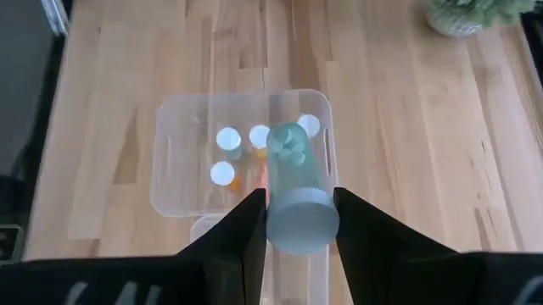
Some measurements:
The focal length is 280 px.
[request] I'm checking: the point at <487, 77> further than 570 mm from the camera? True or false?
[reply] False.
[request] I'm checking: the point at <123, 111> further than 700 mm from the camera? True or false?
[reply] False.
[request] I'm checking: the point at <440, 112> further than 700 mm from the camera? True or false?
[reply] False.
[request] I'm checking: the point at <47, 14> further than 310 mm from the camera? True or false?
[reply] True.
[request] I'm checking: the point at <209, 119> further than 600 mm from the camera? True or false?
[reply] False.
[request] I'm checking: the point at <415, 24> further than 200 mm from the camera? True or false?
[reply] True.
